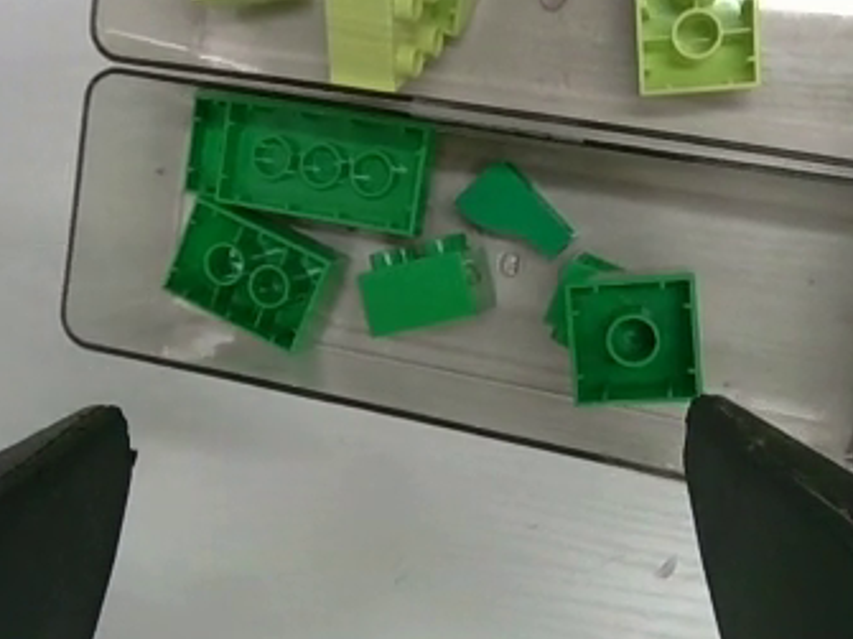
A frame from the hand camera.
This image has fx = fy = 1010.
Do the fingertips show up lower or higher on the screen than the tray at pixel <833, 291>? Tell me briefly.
The fingertips are lower in the photo.
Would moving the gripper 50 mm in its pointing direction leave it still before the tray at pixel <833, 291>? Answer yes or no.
yes
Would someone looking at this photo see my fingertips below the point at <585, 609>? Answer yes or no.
No.
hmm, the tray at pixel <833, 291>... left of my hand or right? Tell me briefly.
That's right.
